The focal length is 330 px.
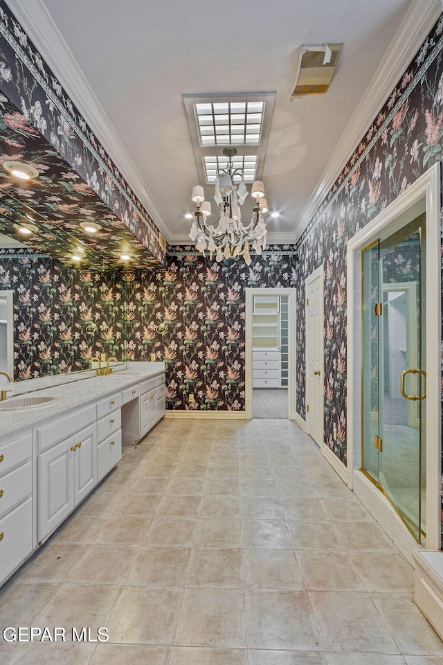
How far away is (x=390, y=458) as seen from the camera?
2.33 m

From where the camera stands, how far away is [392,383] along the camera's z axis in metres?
2.31

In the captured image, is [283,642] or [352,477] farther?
[352,477]

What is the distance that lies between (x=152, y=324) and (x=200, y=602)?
13.4ft

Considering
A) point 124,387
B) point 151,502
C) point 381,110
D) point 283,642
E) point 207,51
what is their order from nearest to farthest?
point 283,642 → point 207,51 → point 381,110 → point 151,502 → point 124,387

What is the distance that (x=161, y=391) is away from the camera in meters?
4.95

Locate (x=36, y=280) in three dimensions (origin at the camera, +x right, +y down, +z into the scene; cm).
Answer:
(-152, -43, 275)

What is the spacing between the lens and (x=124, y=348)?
4.99m

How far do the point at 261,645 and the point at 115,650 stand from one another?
0.59 metres

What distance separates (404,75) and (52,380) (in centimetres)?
328

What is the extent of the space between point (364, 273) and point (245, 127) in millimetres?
1451

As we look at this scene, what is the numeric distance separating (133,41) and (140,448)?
3.60 metres

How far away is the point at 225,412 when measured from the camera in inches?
207

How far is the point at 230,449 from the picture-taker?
151 inches

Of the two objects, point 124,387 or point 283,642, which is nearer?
point 283,642

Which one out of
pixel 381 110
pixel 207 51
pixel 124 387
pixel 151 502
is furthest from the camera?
pixel 124 387

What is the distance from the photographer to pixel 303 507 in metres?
2.51

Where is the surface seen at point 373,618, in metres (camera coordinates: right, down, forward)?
(0.69, 1.29, 1.51)

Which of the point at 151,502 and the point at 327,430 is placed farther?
the point at 327,430

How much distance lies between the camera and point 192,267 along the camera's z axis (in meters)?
5.34

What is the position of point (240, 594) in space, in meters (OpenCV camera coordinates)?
(0.09, 1.30, 1.66)

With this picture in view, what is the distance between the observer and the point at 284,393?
25.2ft

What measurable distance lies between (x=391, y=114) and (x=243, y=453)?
3.26 m
